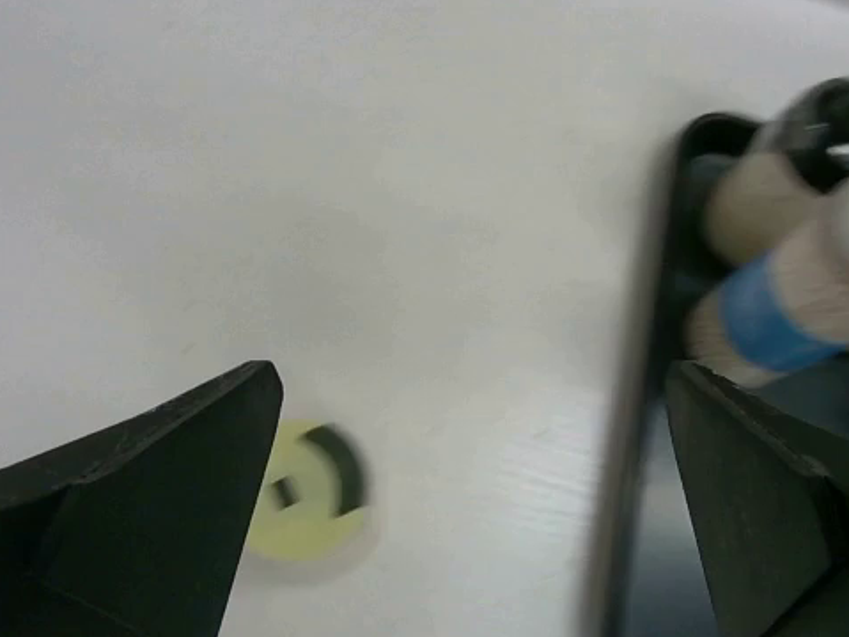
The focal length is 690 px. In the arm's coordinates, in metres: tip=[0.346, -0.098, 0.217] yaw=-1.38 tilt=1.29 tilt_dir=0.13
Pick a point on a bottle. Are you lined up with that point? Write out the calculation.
Bottle: pixel (842, 126)
Where the gripper would land if lowered straight down: (404, 498)
Gap right in the picture ≈ 0.181 m
Gap up in the picture ≈ 0.150 m
Picture right, in the arm's axes = (cos(yaw), sin(yaw)) = (cos(-1.38), sin(-1.38)) = (0.190, -0.982)
Picture up, in the arm's axes = (-sin(yaw), cos(yaw)) = (0.982, 0.190)
Move = gap right · picture right + gap up · picture up = 0.181 · (0.190, -0.982) + 0.150 · (0.982, 0.190) = (0.182, -0.149) m
Goal = tip + move = (0.346, -0.098) + (0.182, -0.149) = (0.528, -0.247) m
Length of the move = √(0.182² + (-0.149)²) = 0.235 m
Lined up (within 0.02 m)? 0.235 ≥ 0.02, so no
